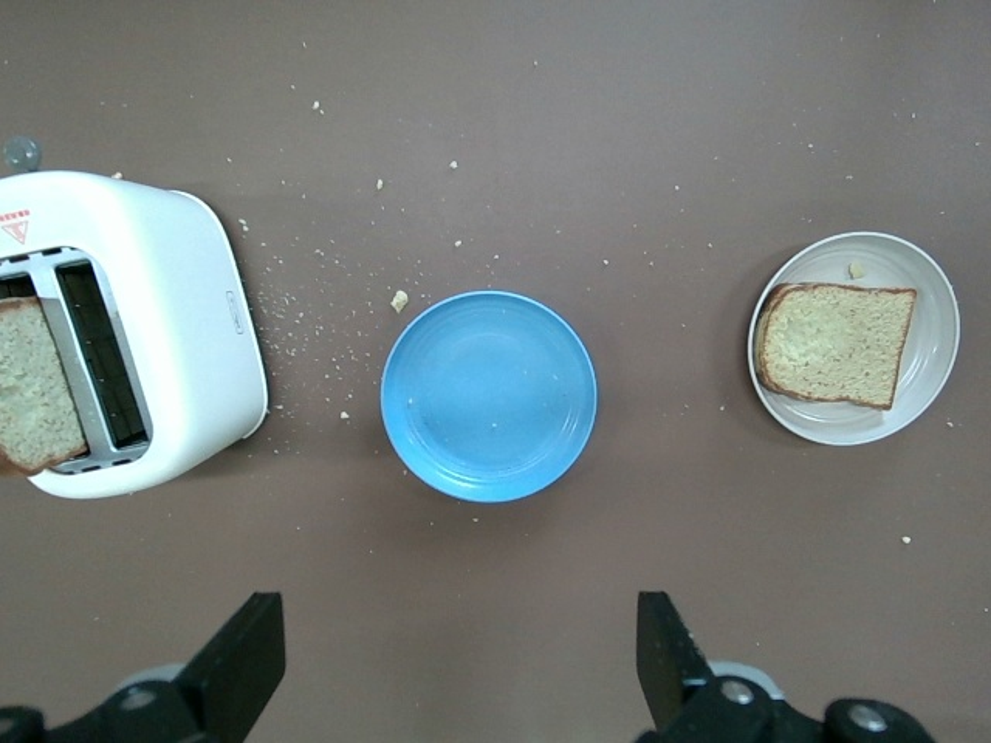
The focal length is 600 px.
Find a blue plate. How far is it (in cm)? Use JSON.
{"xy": [490, 375], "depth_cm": 56.3}
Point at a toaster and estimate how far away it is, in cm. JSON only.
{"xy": [129, 267], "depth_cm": 39.2}
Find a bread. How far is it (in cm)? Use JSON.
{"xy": [830, 339], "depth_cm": 54.4}
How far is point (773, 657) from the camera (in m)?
0.622
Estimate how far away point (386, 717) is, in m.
0.628
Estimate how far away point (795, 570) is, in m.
0.606
